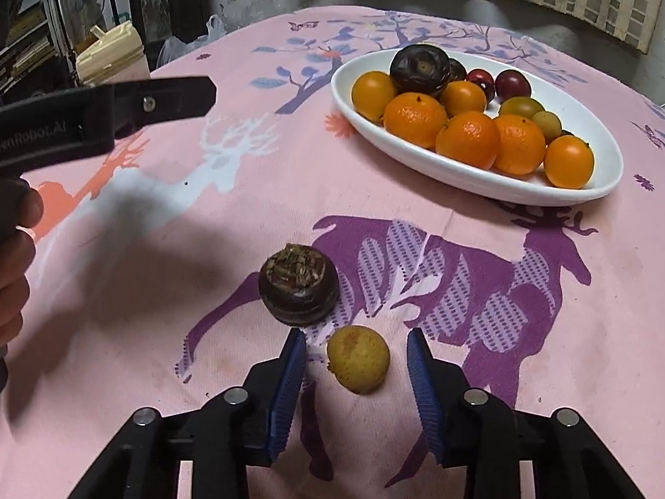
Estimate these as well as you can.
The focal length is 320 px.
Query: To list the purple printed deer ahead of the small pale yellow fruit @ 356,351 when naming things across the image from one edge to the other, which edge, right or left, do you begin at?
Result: right
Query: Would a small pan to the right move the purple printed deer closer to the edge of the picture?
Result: no
